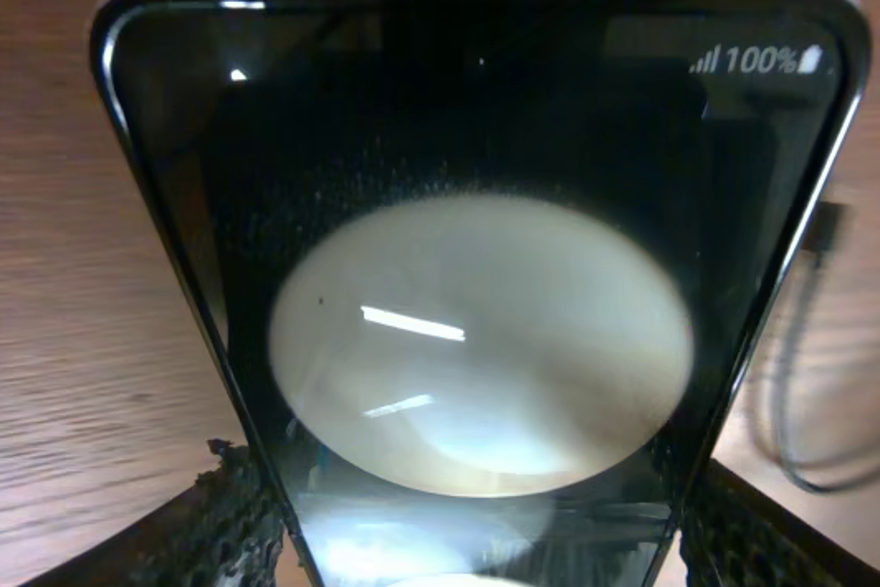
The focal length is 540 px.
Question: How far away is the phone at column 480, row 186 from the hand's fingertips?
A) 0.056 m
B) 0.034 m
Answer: A) 0.056 m

